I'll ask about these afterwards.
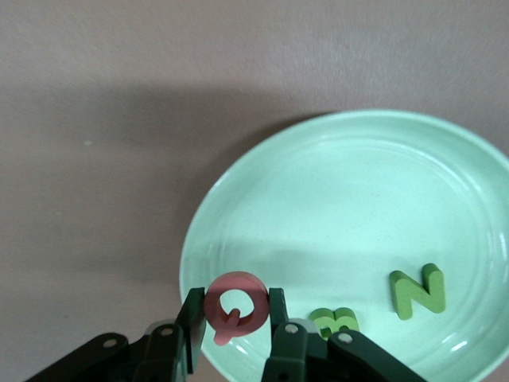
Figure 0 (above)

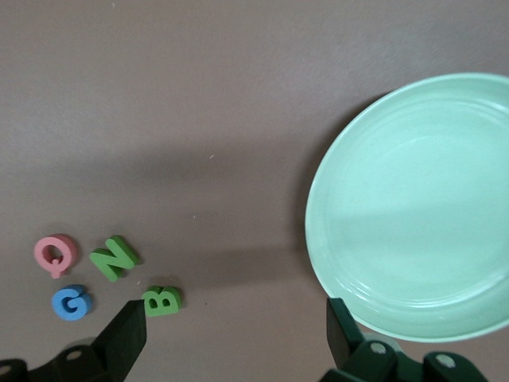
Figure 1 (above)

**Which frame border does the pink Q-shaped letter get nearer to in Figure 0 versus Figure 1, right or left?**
right

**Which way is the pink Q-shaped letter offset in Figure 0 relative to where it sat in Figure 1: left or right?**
right

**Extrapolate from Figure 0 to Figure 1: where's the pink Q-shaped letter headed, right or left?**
left

